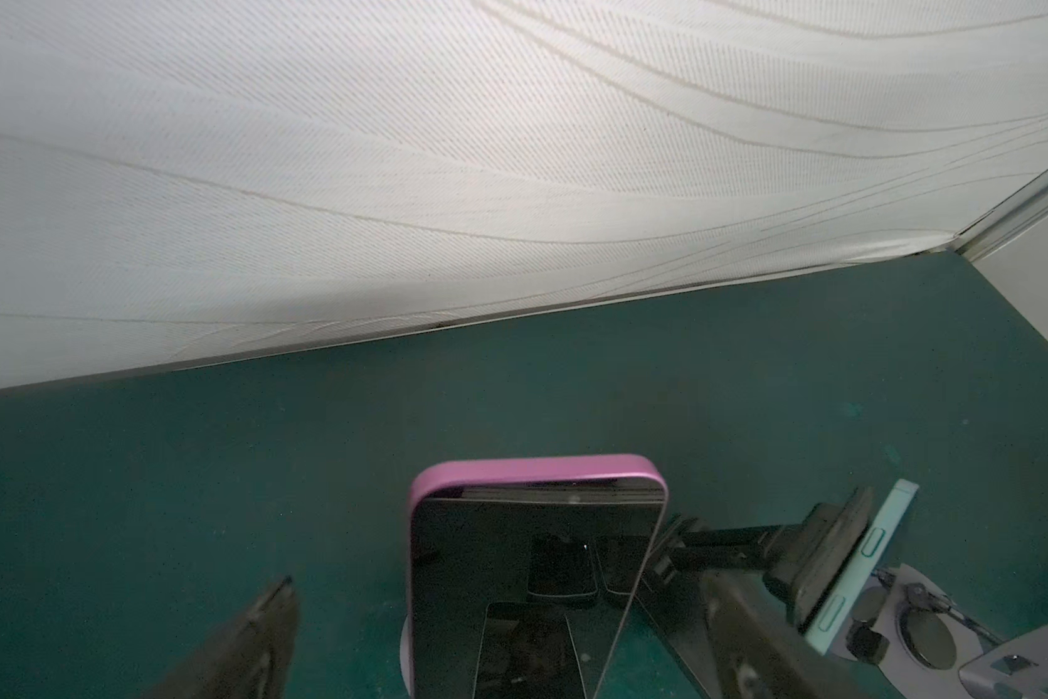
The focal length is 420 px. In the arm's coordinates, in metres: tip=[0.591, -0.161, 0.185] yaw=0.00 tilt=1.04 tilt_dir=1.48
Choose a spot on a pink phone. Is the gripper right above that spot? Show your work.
Pink phone: at (530, 587)
Spot straight below the gripper: (476, 617)
Gap right in the image ≈ 0.015 m
Gap up in the image ≈ 0.006 m
Image right, in the arm's axes = (cos(yaw), sin(yaw)) = (cos(0.00), sin(0.00)) = (1.000, 0.000)
Image up, in the arm's axes = (-sin(yaw), cos(yaw)) = (0.000, 1.000)
Move = gap right · image right + gap up · image up = 0.015 · (1.000, 0.000) + 0.006 · (0.000, 1.000) = (0.015, 0.006) m
Target = tip + move = (0.591, -0.161) + (0.015, 0.006) = (0.606, -0.155) m
Distance to move = √(0.015² + 0.006²) = 0.016 m
Lined up (within 0.02 m)? 0.016 < 0.02, so yes
